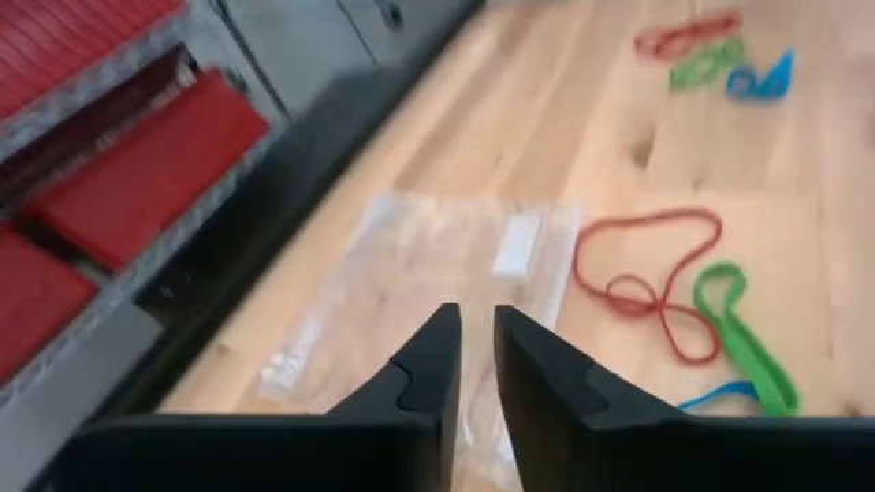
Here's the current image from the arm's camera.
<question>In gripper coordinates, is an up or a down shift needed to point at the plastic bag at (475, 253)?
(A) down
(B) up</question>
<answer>A</answer>
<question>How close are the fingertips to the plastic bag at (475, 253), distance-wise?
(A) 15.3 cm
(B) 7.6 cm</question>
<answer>A</answer>
